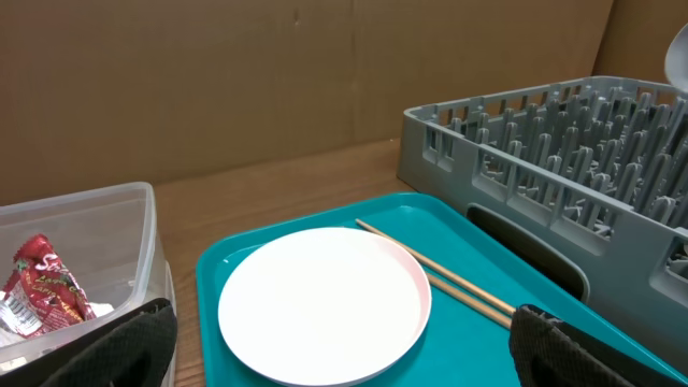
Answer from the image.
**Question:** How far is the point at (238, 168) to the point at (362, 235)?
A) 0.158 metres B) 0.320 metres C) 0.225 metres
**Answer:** B

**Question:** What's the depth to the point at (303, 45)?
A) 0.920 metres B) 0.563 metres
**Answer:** B

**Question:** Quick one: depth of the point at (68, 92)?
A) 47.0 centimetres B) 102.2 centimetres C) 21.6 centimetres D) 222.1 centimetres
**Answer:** A

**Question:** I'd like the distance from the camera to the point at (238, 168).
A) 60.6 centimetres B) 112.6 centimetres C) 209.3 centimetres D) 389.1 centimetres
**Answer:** A

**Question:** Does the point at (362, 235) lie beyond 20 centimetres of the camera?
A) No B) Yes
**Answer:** B

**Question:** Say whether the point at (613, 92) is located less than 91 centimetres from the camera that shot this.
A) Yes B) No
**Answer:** A

